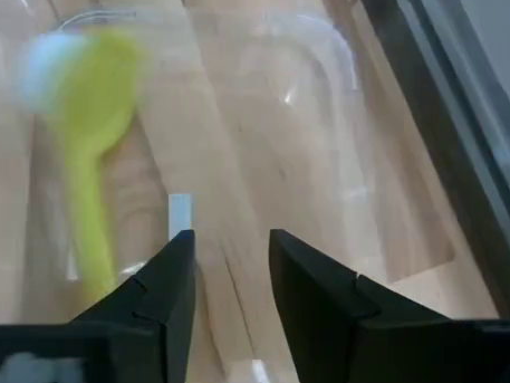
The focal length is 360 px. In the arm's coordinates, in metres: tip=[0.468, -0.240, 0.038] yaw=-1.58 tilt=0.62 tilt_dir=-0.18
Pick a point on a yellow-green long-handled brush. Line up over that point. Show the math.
Yellow-green long-handled brush: pixel (79, 67)
Where the gripper would land: (223, 259)
Error right in the image: about -0.060 m
Error up in the image: about 0.076 m
Image right, in the arm's axes = (cos(yaw), sin(yaw)) = (cos(-1.58), sin(-1.58)) = (-0.009, -1.000)
Image up, in the arm's axes = (-sin(yaw), cos(yaw)) = (1.000, -0.009)
Move = error right * image right + error up * image up = -0.060 * (-0.009, -1.000) + 0.076 * (1.000, -0.009) = (0.077, 0.059) m
New position = tip + move = (0.468, -0.240) + (0.077, 0.059) = (0.545, -0.181) m
Length of the move = sqrt(0.077^2 + 0.059^2) = 0.097 m
Lined up to begin with (within 0.02 m)? 0.097 >= 0.02, so no
